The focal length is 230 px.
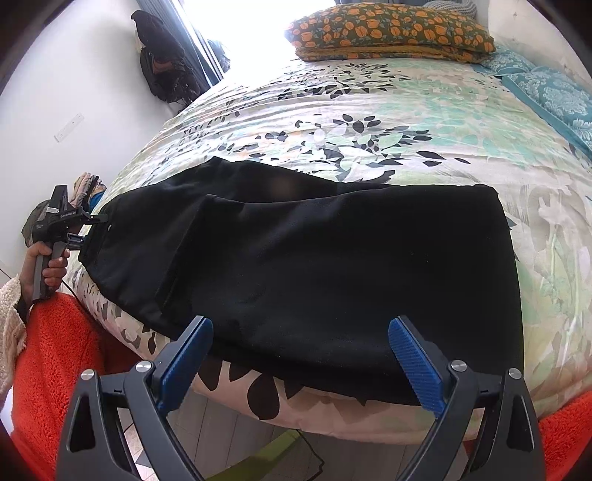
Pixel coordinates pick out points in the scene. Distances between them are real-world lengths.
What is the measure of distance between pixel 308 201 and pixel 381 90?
0.46m

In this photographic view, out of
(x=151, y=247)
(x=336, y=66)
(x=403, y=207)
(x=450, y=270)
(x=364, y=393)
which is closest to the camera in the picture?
(x=364, y=393)

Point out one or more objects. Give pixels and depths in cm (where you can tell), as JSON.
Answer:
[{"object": "teal patterned cushion", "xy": [547, 92]}, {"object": "orange fleece cloth", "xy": [56, 370]}, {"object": "orange-patterned pillow", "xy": [388, 32]}, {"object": "pants", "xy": [332, 266], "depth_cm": 17.4}, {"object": "bed", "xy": [407, 121], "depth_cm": 30.5}]

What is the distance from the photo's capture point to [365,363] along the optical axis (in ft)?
0.42

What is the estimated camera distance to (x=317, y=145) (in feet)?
1.01

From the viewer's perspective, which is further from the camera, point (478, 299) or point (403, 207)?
point (403, 207)

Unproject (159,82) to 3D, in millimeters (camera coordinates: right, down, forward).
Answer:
(-1484, -1833, 1549)

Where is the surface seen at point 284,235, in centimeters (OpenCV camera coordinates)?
(-1.3, -1.7, 20.1)

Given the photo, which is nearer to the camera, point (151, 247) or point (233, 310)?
point (233, 310)

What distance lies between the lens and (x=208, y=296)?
0.19 m

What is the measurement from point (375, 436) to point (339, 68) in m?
0.97

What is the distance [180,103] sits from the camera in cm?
202.0

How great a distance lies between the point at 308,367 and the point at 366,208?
0.424 ft

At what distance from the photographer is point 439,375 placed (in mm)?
62

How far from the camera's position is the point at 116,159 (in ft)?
4.97

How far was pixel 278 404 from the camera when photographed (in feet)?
0.47

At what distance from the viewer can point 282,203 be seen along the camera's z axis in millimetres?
219

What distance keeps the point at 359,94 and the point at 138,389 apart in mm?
594
